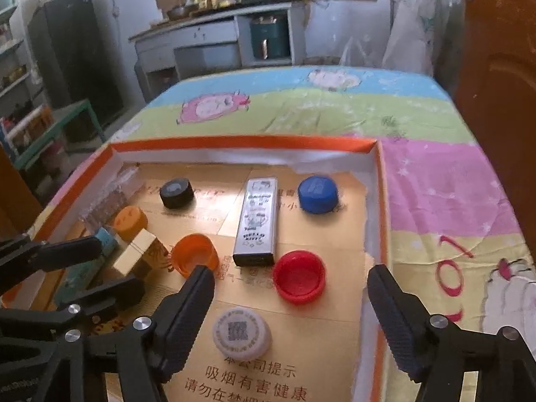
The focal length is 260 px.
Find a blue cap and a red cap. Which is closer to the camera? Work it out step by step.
Blue cap: pixel (318, 191), depth ≈ 18.7 cm
Red cap: pixel (298, 274), depth ≈ 15.2 cm
Compare the depths: 15.2 < 18.7
Closer: red cap
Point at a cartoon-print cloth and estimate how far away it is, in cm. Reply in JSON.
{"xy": [460, 251], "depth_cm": 15.8}
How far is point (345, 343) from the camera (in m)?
0.124
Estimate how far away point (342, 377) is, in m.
0.111
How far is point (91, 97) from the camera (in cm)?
183.5
